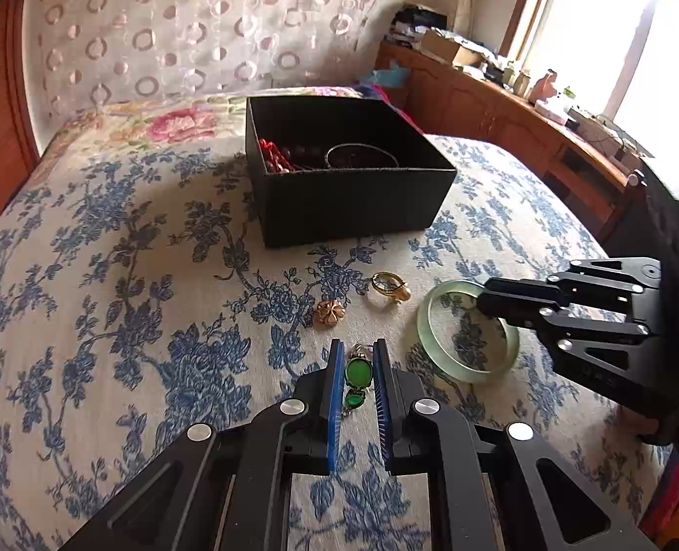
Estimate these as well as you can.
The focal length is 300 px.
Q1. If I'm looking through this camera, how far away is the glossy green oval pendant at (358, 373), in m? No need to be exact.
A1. 0.11 meters, roughly.

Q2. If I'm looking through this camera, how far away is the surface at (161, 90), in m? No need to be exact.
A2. 1.40 meters, roughly.

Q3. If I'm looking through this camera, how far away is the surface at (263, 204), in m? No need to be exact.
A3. 0.17 meters, roughly.

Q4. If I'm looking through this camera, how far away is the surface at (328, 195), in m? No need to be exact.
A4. 0.17 meters, roughly.

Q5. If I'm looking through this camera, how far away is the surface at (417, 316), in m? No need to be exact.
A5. 0.18 meters, roughly.

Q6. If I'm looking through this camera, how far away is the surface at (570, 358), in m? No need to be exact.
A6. 0.11 meters, roughly.

